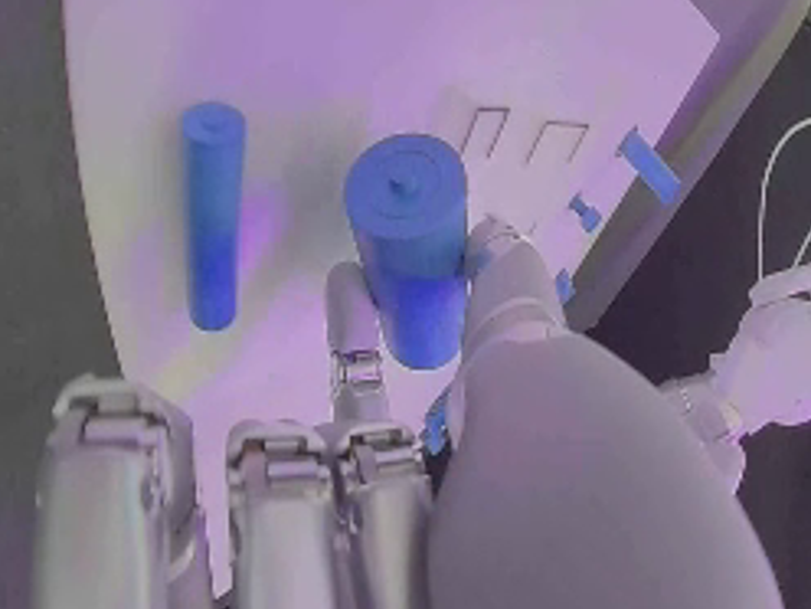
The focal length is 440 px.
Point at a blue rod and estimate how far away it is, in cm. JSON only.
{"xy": [214, 207], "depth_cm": 8.5}
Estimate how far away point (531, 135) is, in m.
0.191
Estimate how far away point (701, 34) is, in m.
0.246
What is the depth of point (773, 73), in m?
0.534
